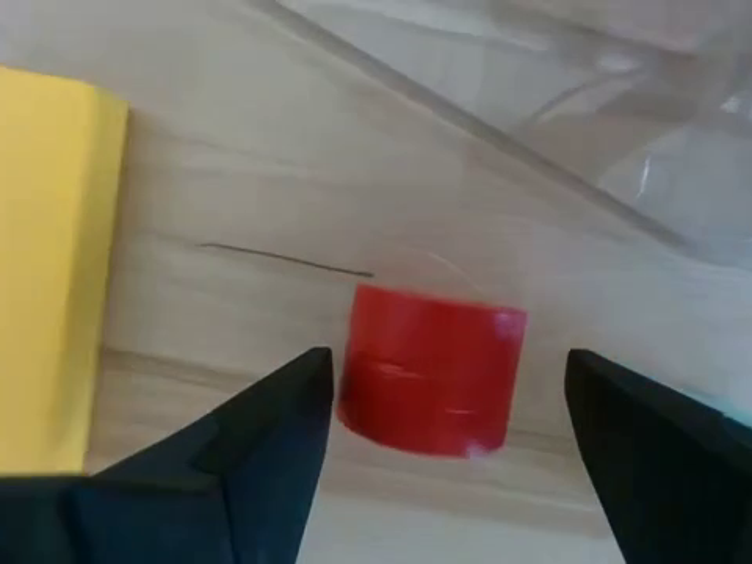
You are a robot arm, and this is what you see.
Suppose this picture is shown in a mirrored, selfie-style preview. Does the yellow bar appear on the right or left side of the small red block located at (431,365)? right
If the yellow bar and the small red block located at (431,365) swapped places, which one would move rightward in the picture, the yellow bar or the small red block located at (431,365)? the yellow bar
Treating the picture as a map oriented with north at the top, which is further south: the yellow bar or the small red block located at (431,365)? the small red block
